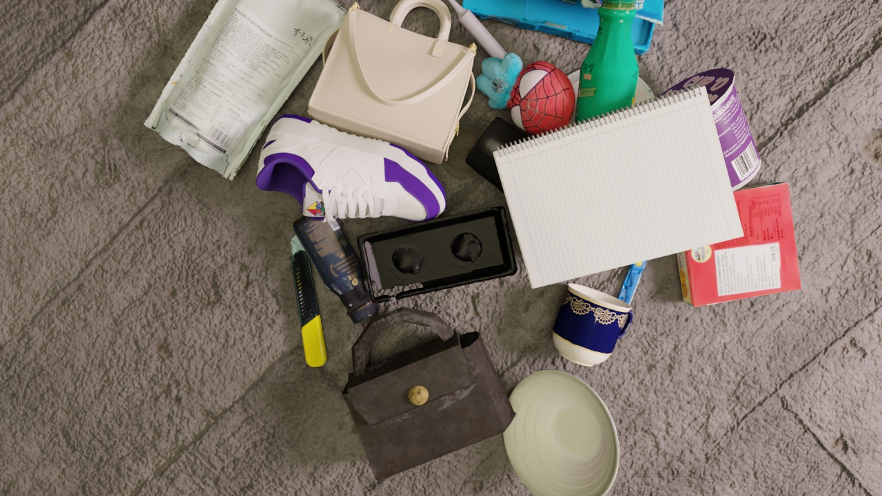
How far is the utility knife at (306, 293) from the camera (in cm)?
85.9
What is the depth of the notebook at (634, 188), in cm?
73.6
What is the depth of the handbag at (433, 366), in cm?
82.7
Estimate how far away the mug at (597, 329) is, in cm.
83.4
